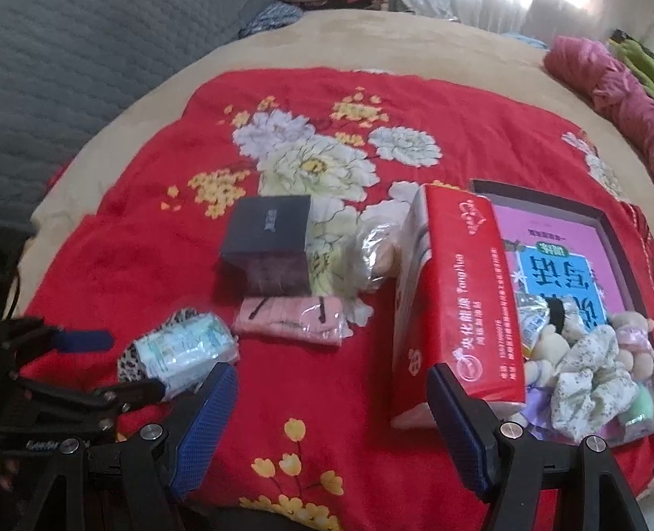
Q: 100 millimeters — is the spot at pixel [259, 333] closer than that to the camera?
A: No
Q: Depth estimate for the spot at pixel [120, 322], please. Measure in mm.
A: It's roughly 275 millimeters from the lens.
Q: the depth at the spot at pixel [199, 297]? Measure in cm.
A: The camera is 29.9 centimeters from the spot at pixel [199, 297].
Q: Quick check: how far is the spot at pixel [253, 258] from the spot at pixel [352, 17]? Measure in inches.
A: I'd say 59.8 inches.
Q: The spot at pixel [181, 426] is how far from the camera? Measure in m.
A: It's 0.076 meters away.
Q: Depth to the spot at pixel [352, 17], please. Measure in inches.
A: The camera is 45.9 inches from the spot at pixel [352, 17].
